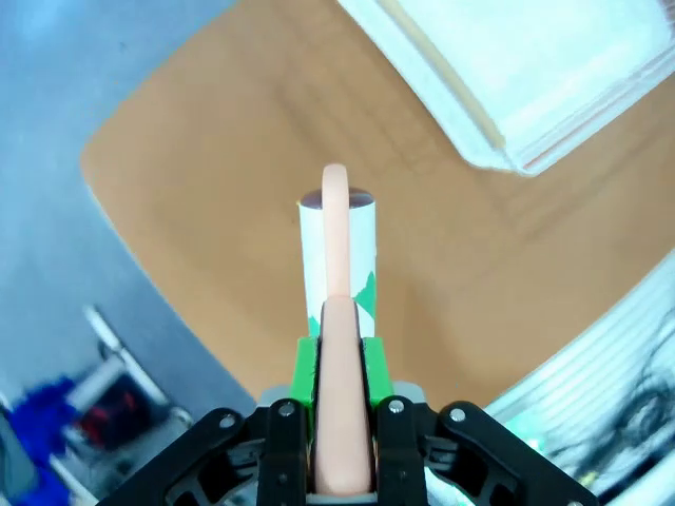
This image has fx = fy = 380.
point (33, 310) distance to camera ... 1.37m
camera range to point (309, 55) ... 0.38m
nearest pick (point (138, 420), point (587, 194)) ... point (587, 194)
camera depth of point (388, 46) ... 0.37m
